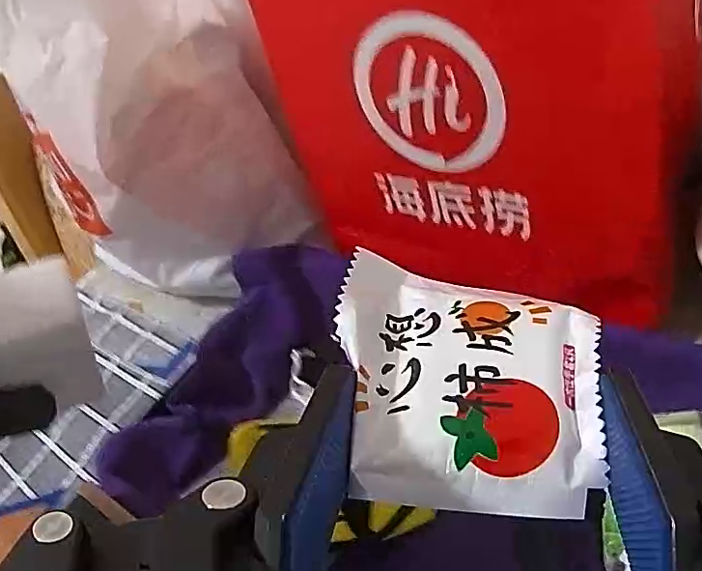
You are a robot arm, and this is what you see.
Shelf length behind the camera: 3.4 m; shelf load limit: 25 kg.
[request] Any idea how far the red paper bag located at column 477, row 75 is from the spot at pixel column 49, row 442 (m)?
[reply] 0.378 m.
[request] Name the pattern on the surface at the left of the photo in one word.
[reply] Checked
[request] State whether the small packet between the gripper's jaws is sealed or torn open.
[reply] The small packet looks sealed.
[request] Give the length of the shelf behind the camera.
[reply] The shelf behind the camera is 3.4 m long.
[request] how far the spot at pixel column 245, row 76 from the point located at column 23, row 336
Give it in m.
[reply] 0.321 m.
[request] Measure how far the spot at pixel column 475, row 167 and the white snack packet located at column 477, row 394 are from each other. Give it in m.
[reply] 0.194 m.
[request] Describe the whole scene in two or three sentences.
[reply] A gripper with black and blue jaws holds a small white packet printed with black Chinese characters and orange and red fruit. Behind it are a bright red bag with a white logo and a white bag, with crumpled purple fabric in front of them. A grid-patterned surface with white lines and a pale block are visible on the left.
